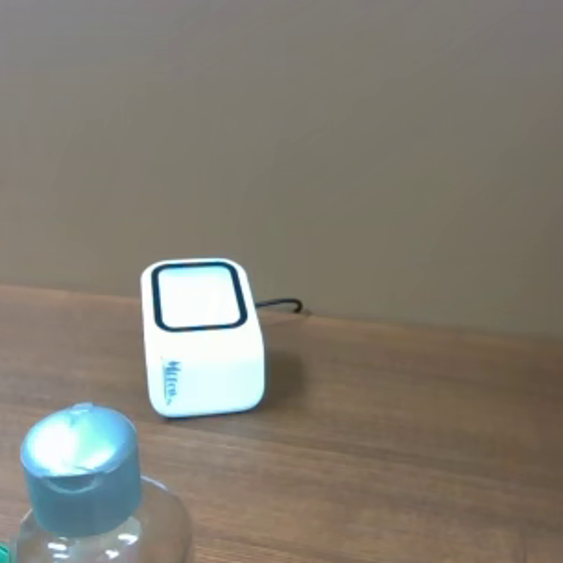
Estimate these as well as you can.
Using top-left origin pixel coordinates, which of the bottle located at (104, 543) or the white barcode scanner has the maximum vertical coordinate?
the bottle
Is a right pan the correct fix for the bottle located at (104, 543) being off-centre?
no
